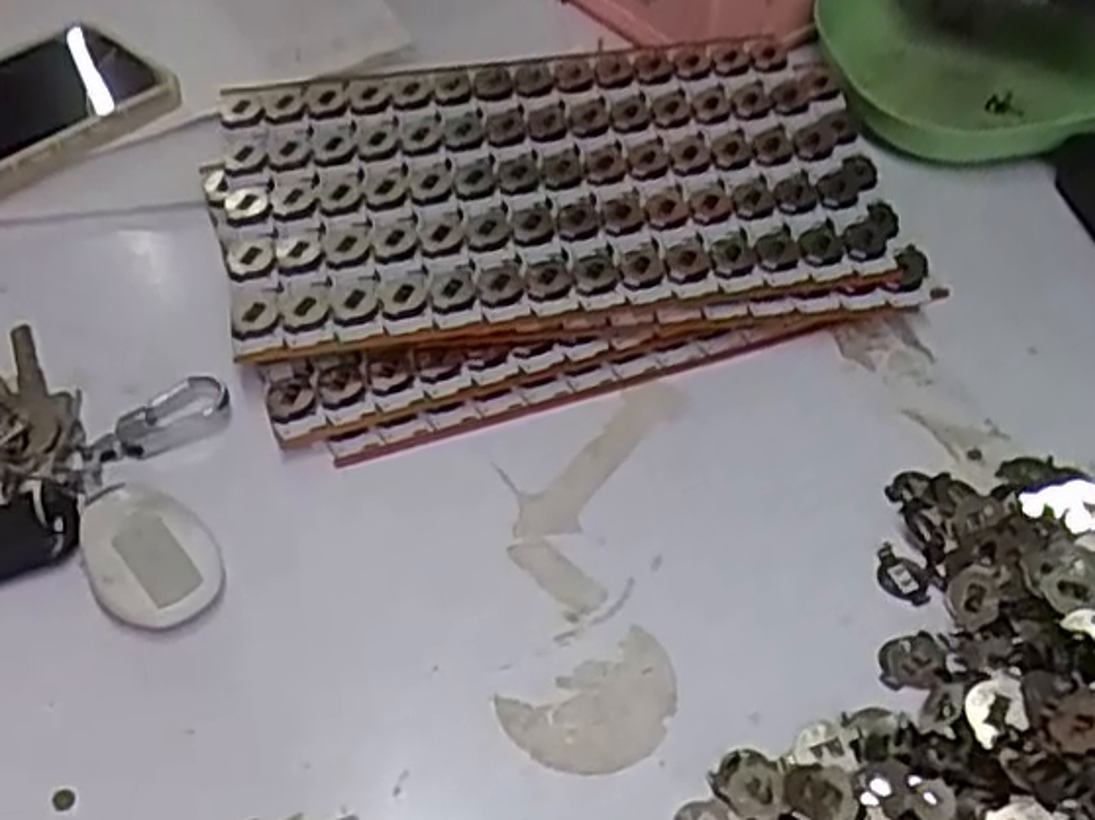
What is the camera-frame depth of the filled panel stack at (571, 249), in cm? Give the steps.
Opposite edges: (229, 305), (858, 127)
Physical span parallel to the image plane ≈ 26.5 cm
Span in pixels = sqrt((858 - 229)^2 + (305 - 127)^2) = 654 px
Focal length ≈ 1150 px
Distance = focal length * physical span / span in pixels = 1150 * 26.5 / 654 = 46.6 cm
